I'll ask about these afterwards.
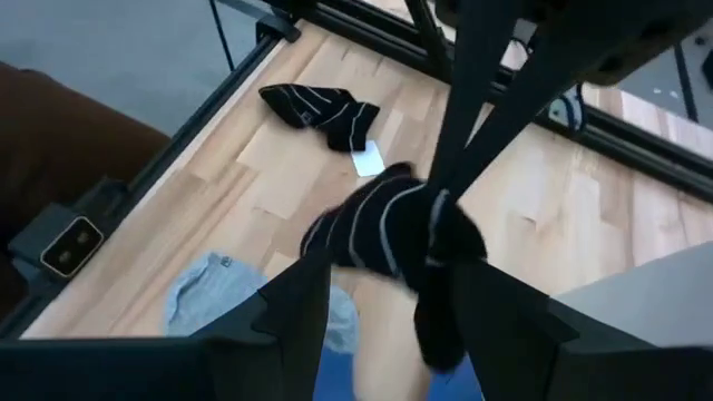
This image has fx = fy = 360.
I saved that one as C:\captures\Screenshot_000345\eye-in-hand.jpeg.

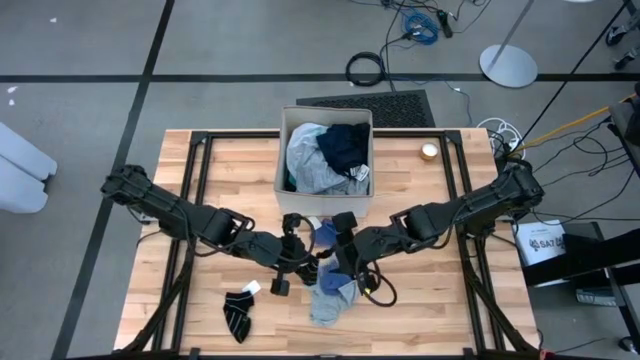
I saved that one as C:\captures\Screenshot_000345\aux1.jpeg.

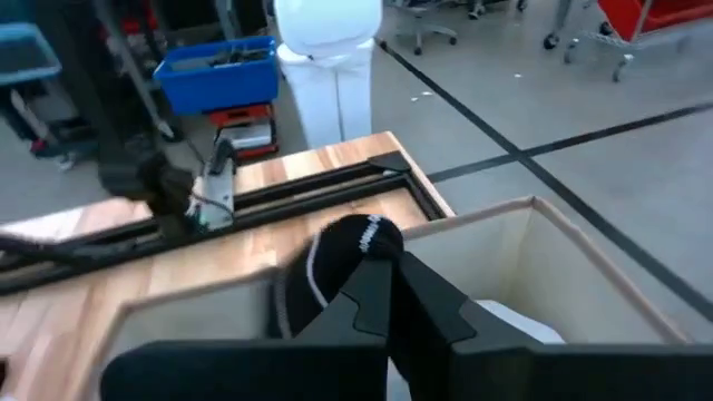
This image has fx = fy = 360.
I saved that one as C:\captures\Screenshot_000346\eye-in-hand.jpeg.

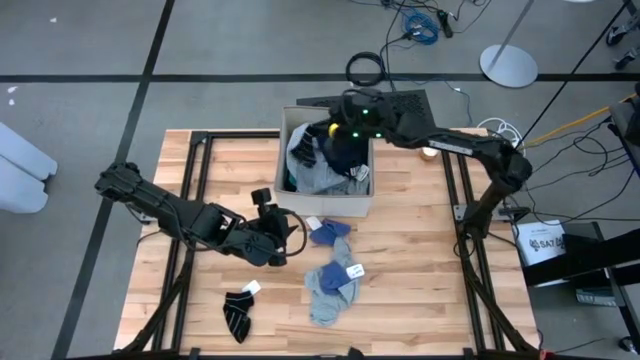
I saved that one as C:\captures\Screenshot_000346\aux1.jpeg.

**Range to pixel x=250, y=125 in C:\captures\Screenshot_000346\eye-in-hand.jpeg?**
Roughly 211.8 cm.

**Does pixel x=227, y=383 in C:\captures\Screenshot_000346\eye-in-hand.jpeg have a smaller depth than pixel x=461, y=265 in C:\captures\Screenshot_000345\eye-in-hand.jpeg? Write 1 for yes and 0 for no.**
1

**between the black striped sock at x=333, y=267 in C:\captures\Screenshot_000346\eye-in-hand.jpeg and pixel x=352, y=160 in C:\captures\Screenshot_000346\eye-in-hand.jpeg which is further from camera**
Pixel x=352, y=160 in C:\captures\Screenshot_000346\eye-in-hand.jpeg.

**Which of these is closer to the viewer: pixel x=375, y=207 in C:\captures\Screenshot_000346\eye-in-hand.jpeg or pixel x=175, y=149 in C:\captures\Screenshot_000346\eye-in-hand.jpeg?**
Pixel x=375, y=207 in C:\captures\Screenshot_000346\eye-in-hand.jpeg.

